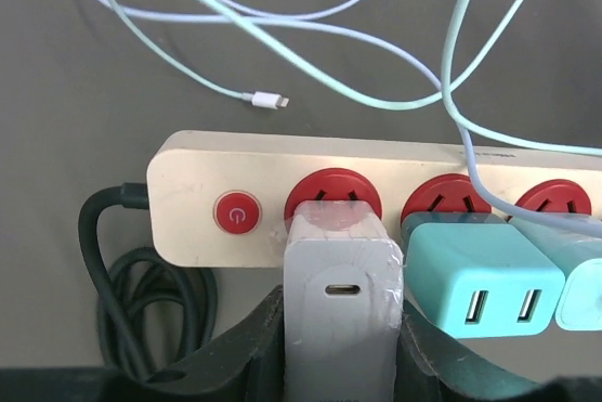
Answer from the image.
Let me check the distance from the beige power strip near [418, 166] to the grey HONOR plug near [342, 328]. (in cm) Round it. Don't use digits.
Seven centimetres

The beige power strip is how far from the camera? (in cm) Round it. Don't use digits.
Fifteen centimetres

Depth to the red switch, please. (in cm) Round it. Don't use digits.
Fifteen centimetres

